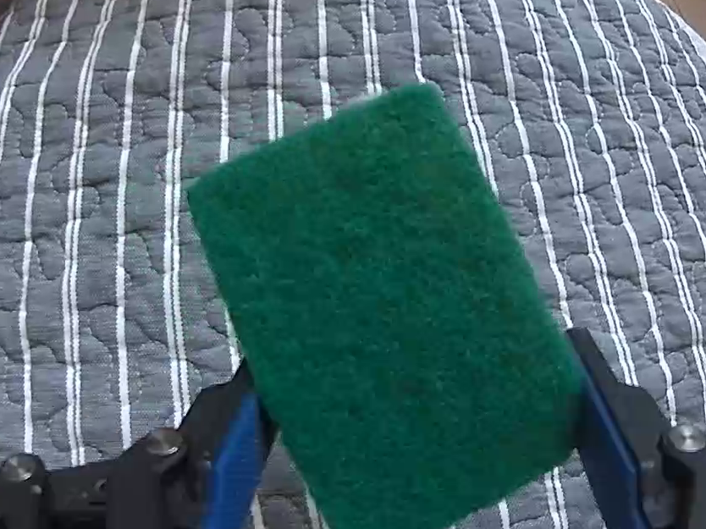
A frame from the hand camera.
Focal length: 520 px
3D dist the striped quilt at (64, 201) to the green-and-yellow sponge at (382, 301) (centimetres):
15.5
grip width for the green-and-yellow sponge (centimetres):
5.8
which nearer the green-and-yellow sponge vs the striped quilt:
green-and-yellow sponge
